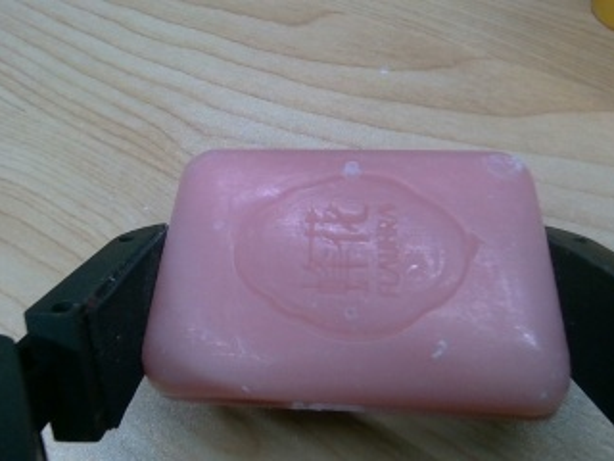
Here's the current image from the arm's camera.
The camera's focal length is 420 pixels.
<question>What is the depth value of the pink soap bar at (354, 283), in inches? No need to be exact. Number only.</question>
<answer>3</answer>
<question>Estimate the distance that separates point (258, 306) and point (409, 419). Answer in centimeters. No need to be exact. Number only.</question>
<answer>5</answer>
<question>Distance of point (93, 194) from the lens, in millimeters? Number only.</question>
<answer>122</answer>
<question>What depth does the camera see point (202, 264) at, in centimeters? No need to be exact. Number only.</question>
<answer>8</answer>
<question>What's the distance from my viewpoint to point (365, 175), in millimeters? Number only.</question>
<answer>79</answer>
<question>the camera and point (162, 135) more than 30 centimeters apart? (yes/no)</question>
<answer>no</answer>
